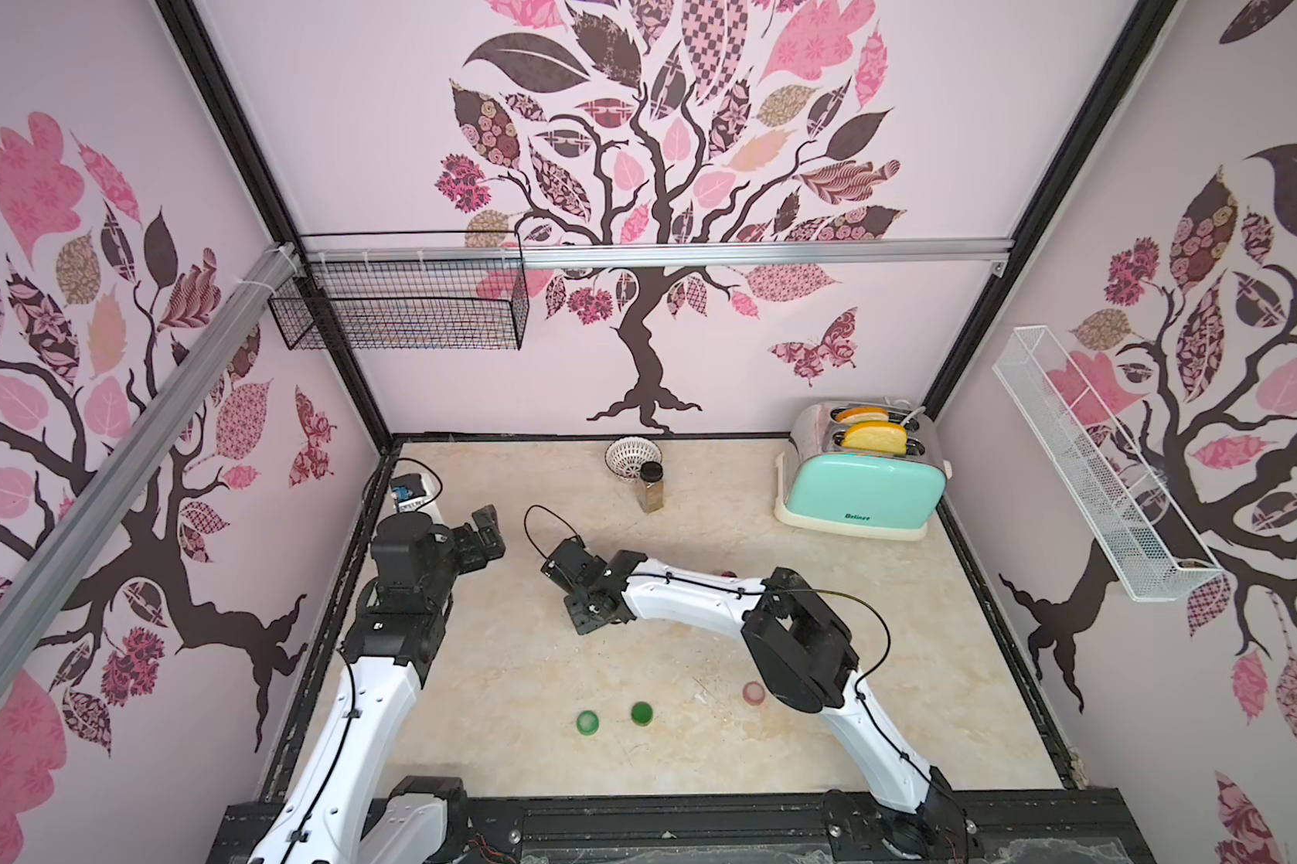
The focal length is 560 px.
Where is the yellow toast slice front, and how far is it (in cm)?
(883, 437), 95.3 cm
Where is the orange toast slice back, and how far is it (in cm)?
(856, 414), 98.8 cm
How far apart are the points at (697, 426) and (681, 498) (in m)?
0.202
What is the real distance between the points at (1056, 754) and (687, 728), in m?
0.556
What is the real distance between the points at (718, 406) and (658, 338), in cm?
22.2
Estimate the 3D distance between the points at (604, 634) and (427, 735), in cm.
30.7
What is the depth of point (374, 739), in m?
0.476
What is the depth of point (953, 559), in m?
1.031
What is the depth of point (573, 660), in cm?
91.8
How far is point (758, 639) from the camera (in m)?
0.539
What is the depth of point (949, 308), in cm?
104.9
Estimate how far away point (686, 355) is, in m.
1.136
